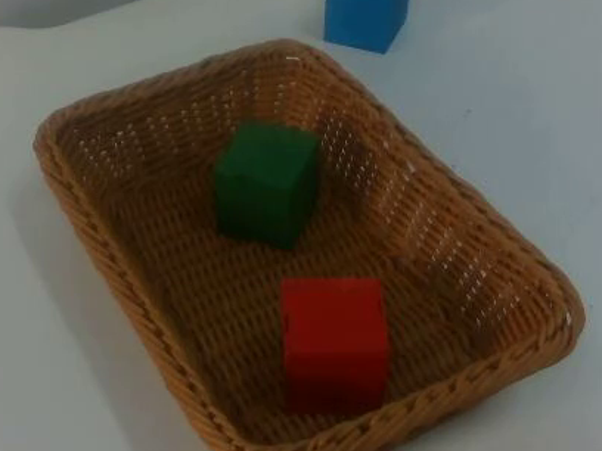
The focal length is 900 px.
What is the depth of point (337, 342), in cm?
42.4
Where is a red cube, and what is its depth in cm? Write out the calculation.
Pixel: (335, 316)
Edges: (335, 279), (335, 411)
Size in the image = 411 - 279 = 132 px
Actual size ≈ 6.7 cm
Distance from the camera = focal length × actual size / size in the image = 900 × 6.7 / 132 = 45.7 cm
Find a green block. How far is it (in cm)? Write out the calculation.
Pixel: (266, 173)
Edges: (254, 239), (277, 125)
Size in the image = √((277 - 254)² + (239 - 125)²) = 116 px
Actual size ≈ 6.7 cm
Distance from the camera = focal length × actual size / size in the image = 900 × 6.7 / 116 = 52.0 cm
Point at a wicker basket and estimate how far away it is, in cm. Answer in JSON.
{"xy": [483, 311], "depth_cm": 47.8}
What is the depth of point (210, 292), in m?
0.519
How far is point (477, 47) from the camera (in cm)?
67.9
